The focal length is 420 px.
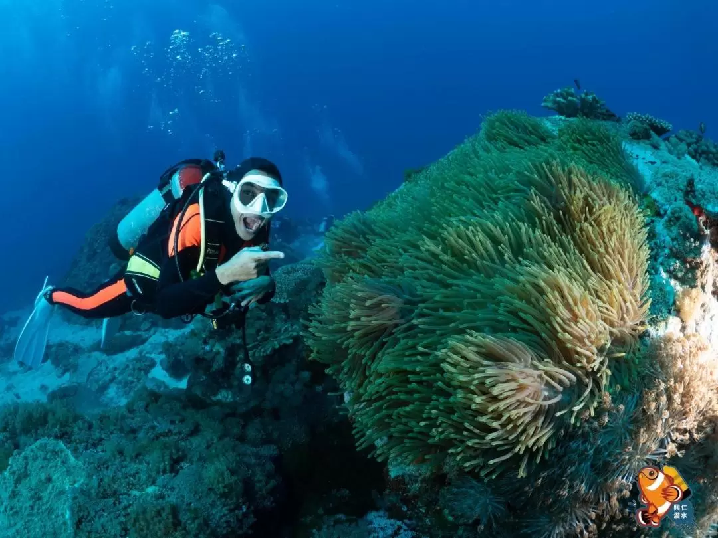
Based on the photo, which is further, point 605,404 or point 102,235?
point 102,235

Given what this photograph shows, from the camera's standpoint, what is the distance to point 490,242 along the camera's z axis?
8.22 ft

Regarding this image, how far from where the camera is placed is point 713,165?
13.3ft

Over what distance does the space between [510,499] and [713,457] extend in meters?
1.19

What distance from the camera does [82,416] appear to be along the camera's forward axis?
4.41 meters

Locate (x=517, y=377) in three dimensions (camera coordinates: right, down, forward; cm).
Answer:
(69, 48, 185)

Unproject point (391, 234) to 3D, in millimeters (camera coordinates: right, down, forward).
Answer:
(266, -288, 3479)

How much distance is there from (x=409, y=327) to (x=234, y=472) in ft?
7.32

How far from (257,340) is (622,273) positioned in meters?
4.48

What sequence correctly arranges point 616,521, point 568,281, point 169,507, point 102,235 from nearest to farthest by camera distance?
1. point 568,281
2. point 616,521
3. point 169,507
4. point 102,235

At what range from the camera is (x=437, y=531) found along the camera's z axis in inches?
112

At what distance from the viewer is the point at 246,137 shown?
183ft

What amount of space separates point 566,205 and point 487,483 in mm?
1691

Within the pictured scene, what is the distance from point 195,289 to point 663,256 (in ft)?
10.6

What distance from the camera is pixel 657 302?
245cm

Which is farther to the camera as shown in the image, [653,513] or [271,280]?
[271,280]

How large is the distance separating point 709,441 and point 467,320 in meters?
1.57

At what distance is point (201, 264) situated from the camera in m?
3.54

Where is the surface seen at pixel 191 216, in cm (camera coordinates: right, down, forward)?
(-142, -45, 357)

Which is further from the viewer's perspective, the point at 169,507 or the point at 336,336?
the point at 169,507

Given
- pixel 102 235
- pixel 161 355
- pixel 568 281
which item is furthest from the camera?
pixel 102 235

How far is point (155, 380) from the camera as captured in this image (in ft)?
33.3

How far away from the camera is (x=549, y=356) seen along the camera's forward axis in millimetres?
2045
